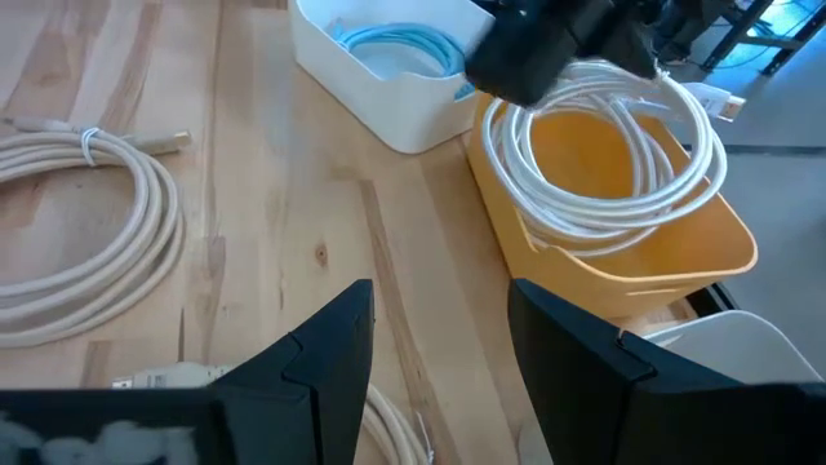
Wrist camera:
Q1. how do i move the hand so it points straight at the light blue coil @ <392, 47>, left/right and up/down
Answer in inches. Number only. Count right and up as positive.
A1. (-1, 3)

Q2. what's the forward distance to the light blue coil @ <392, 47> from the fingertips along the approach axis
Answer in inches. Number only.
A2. 16

